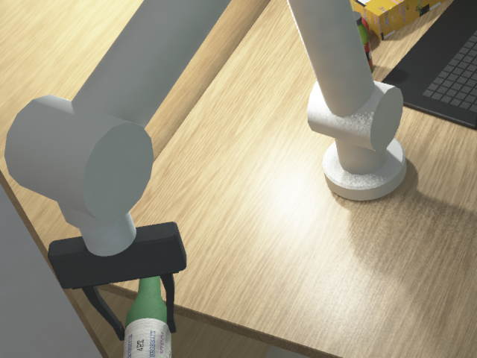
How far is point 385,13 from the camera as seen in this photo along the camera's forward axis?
5.870ft

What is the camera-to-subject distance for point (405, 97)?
168.0 centimetres

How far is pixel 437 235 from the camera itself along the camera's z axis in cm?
146.1

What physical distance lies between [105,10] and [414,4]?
0.644 metres

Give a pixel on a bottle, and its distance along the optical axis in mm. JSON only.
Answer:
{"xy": [147, 323], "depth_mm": 1162}

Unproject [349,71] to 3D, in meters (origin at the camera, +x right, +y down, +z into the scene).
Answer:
(0.166, -0.160, 1.355)

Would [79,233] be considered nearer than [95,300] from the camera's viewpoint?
No

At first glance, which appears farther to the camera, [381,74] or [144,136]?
[381,74]

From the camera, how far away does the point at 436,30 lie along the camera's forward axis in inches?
70.57

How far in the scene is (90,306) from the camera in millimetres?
1678

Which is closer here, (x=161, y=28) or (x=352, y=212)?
(x=161, y=28)

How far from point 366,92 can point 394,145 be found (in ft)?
0.633

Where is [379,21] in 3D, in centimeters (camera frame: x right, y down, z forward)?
(27.8, -31.0, 179.1)

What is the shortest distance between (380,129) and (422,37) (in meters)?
0.415

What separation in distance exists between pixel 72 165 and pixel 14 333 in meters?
1.888

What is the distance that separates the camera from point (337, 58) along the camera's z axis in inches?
52.34

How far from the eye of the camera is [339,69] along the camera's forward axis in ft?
4.423

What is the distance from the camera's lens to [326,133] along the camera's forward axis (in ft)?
4.882
